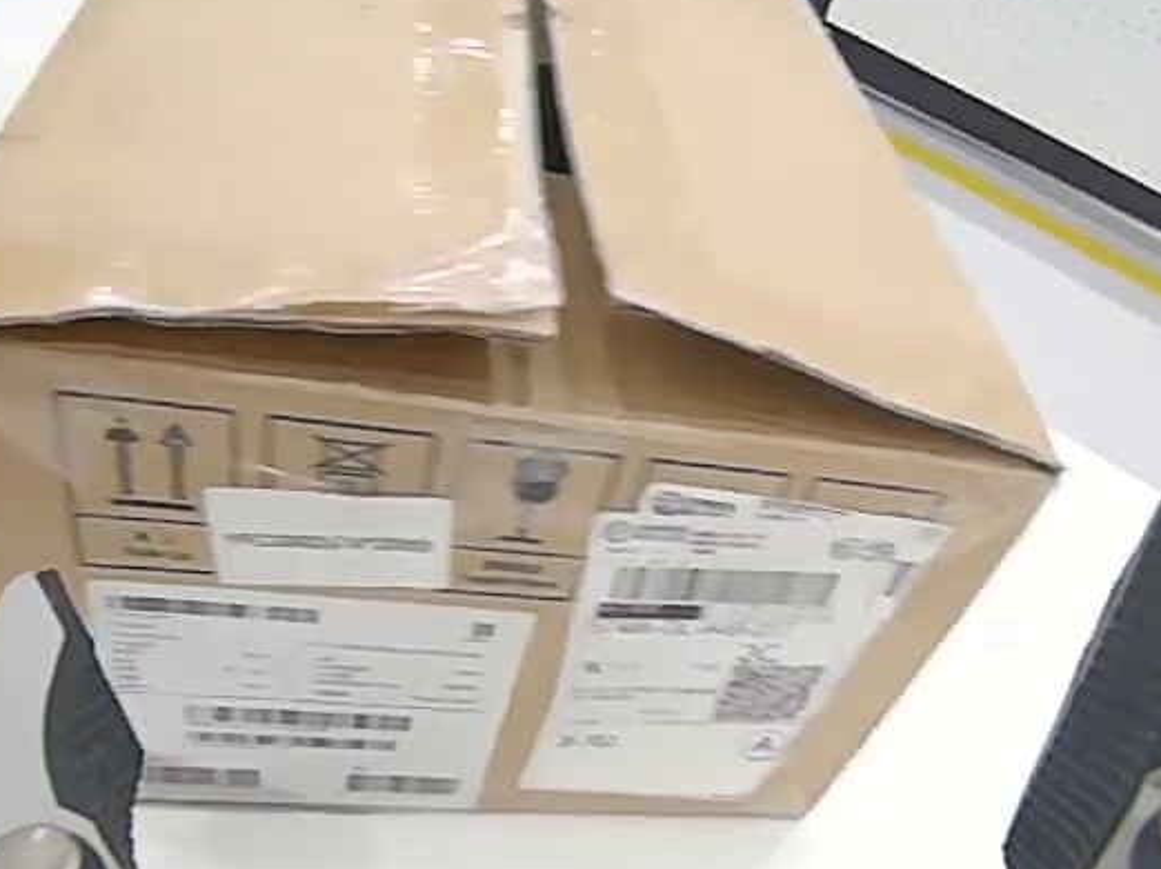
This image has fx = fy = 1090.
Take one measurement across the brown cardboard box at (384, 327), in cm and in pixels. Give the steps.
True size ≈ 26.1 cm
Edge pixels: (30, 92), (909, 677)
Apparent size = √((909 − 30)² + (677 − 92)²) = 1056 px
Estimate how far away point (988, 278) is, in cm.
199.6
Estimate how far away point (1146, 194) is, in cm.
230.7
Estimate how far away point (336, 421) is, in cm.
21.5
